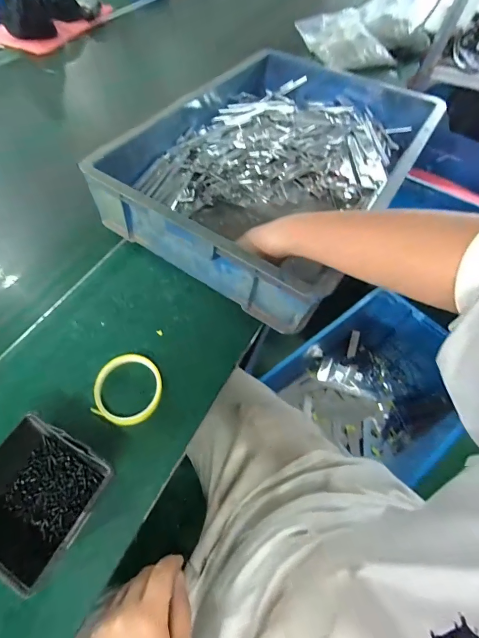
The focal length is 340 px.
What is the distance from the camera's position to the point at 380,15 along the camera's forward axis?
1.097 metres

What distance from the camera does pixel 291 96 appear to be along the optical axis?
77.9cm

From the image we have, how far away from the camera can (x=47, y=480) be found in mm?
373

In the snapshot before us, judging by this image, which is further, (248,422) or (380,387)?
(380,387)

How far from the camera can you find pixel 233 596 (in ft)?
1.244

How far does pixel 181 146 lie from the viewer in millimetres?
628

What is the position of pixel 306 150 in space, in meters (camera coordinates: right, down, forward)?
(0.133, -0.355, 0.700)

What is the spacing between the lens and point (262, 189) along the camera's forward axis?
0.679 metres

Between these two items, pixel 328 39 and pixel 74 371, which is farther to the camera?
pixel 328 39

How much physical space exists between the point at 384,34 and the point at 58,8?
4.003 feet

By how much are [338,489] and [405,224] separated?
34.7cm

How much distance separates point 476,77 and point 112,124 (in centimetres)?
126.1

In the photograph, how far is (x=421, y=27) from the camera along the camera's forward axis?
1.142 m

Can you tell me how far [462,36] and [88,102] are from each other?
49.33 inches

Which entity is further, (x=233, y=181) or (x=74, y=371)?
(x=233, y=181)

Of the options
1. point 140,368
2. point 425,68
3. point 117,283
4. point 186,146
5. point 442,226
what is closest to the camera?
point 442,226

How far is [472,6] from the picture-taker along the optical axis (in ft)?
3.465

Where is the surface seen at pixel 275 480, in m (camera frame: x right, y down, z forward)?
(0.045, 0.227, 0.513)

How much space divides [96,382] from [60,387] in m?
0.054

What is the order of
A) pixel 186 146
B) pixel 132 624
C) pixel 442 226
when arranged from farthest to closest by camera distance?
pixel 186 146 → pixel 442 226 → pixel 132 624

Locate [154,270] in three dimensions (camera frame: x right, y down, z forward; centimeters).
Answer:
(-14.8, -8.4, 55.5)

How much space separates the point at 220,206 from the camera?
2.103 feet

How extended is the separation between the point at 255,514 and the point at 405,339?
0.946 m
